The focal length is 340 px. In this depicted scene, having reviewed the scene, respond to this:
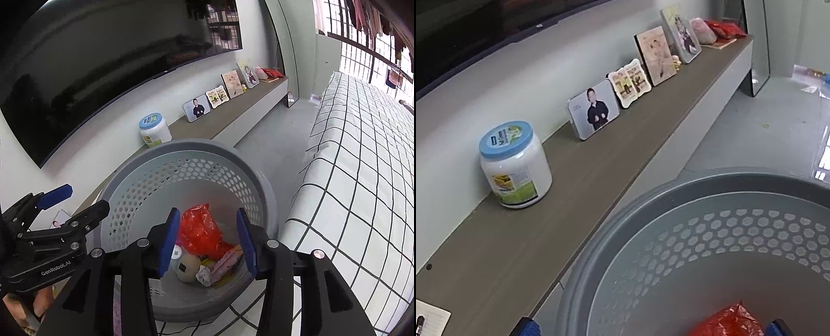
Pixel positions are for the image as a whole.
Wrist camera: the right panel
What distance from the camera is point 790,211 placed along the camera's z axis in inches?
10.07

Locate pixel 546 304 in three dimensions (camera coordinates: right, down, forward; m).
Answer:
(-0.142, 0.240, 0.556)

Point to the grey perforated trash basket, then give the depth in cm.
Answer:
(762, 218), 26.9 cm

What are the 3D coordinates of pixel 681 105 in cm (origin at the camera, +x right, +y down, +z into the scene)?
(18.0, -20.1, 103.6)

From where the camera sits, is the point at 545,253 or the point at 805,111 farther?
the point at 805,111

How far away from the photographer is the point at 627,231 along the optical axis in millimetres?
226

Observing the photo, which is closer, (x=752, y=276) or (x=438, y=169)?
(x=752, y=276)

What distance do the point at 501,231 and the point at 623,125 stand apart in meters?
0.455

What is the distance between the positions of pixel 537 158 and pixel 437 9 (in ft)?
1.255

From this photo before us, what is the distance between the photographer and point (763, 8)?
1.874 m

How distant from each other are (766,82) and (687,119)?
1.356 m

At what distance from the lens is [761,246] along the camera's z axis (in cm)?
28.6

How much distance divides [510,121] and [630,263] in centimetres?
59.4

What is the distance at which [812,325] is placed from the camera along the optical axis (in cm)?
26.8

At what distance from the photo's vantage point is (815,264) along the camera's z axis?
26.1 centimetres

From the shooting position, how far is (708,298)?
0.309 meters

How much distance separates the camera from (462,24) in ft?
1.738

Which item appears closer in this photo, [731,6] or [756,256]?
[756,256]
